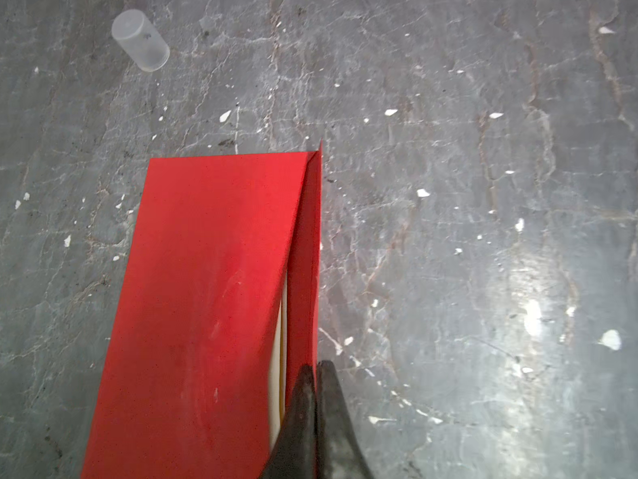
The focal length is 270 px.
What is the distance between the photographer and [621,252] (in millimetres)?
125

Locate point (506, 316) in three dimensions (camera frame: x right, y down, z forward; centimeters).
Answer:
(8.6, 3.3, 12.6)

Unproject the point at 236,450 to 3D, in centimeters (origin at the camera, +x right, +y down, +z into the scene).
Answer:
(-3.8, 9.0, 12.8)

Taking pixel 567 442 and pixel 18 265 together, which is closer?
pixel 567 442

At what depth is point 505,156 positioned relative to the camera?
0.465ft

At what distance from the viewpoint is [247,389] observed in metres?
0.133

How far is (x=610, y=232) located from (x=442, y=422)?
11.3 cm

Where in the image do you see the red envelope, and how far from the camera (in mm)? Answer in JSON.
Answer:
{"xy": [203, 292], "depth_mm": 146}

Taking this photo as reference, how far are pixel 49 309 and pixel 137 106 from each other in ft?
0.436

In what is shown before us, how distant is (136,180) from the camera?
0.172 m

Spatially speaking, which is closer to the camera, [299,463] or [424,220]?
[299,463]

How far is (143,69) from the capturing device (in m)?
0.192

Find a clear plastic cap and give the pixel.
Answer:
[141, 40]

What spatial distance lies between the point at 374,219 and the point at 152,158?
147 mm

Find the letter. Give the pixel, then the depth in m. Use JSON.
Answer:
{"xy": [277, 354], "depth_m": 0.134}

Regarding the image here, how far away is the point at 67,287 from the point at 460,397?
8.61 inches

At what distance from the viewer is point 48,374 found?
0.495ft

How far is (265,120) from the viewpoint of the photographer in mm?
168

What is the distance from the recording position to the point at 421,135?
15.1 centimetres

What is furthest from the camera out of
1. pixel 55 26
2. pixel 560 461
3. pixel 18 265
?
pixel 55 26
